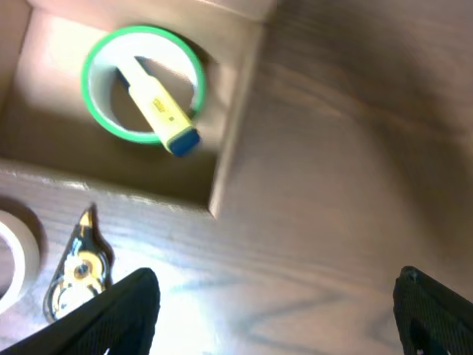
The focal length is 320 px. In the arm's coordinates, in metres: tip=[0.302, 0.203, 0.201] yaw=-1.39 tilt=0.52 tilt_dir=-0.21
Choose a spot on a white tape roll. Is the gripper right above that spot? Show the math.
White tape roll: pixel (6, 225)
Going straight down, the gripper lands at: (226, 223)
Offset right in the image ≈ -0.177 m
Offset up in the image ≈ 0.002 m
Image right, in the arm's axes = (cos(yaw), sin(yaw)) = (cos(-1.39), sin(-1.39)) = (0.180, -0.984)
Image up, in the arm's axes = (-sin(yaw), cos(yaw)) = (0.984, 0.180)
Move = offset right × image right + offset up × image up = -0.177 × (0.180, -0.984) + 0.002 × (0.984, 0.180) = (-0.030, 0.175) m
New position = tip + move = (0.302, 0.203) + (-0.030, 0.175) = (0.272, 0.378) m
Distance to move = √((-0.030)² + 0.175²) = 0.178 m
Lined up (within 0.02 m)? 0.178 ≥ 0.02, so no
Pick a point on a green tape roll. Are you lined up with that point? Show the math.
Green tape roll: pixel (137, 40)
Going straight down, the gripper lands at: (226, 223)
Offset right in the image ≈ -0.075 m
Offset up in the image ≈ 0.147 m
Image right, in the arm's axes = (cos(yaw), sin(yaw)) = (cos(-1.39), sin(-1.39)) = (0.180, -0.984)
Image up, in the arm's axes = (-sin(yaw), cos(yaw)) = (0.984, 0.180)
Move = offset right × image right + offset up × image up = -0.075 × (0.180, -0.984) + 0.147 × (0.984, 0.180) = (0.131, 0.100) m
New position = tip + move = (0.302, 0.203) + (0.131, 0.100) = (0.433, 0.303) m
Distance to move = √(0.131² + 0.100²) = 0.165 m
Lined up (within 0.02 m)? 0.165 ≥ 0.02, so no
